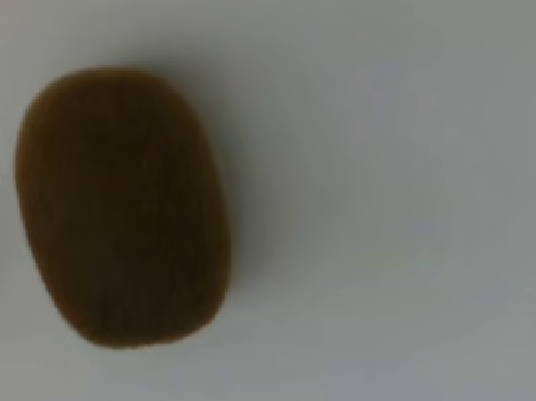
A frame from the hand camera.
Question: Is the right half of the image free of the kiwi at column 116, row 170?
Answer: Yes

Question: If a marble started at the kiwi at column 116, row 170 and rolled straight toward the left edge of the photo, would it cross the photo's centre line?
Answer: No

